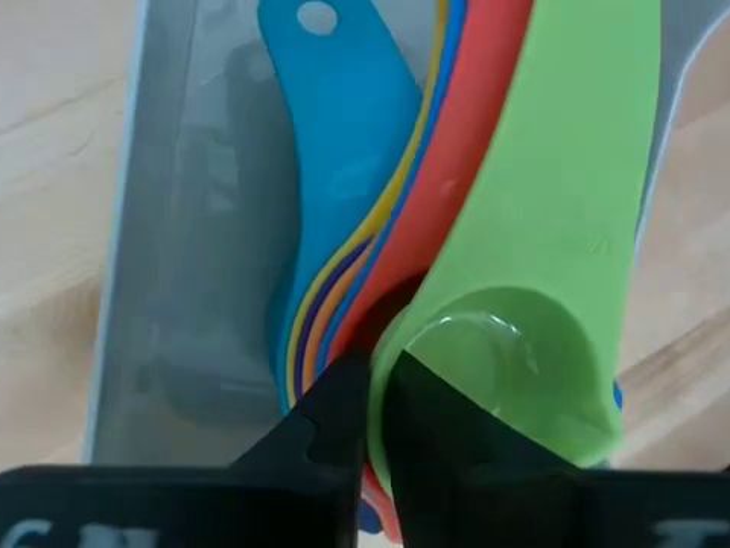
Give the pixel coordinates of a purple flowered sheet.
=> The camera can't see the purple flowered sheet from here.
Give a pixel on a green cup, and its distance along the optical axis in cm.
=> 546,289, 10.2 cm
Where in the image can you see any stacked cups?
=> 356,229
